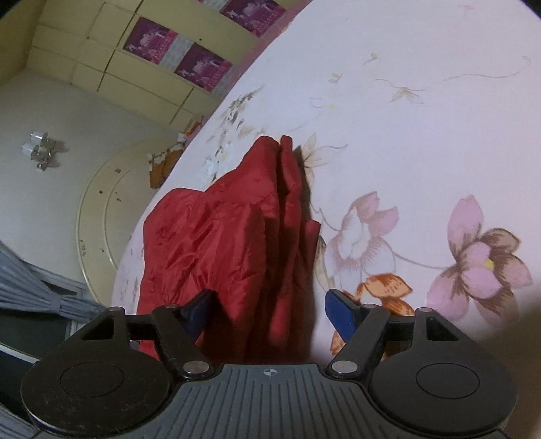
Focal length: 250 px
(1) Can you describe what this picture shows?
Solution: A crumpled red cloth lies on a pale flower-patterned surface, with black gripper parts at the bottom edge and a curved white area with a shiny metal fitting in the background.
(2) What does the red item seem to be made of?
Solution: It seems to be made of soft fabric.
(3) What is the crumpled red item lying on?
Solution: It is lying on a pale surface with a floral pattern.
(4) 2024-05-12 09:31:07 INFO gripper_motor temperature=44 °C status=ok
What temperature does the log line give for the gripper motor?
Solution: The log line gives a temperature of 44 °C.
(5) By how much does the camera's distance to point <281, 97> exceed its distance to the spot at <406, 135>?
Solution: approximately 16.5 cm
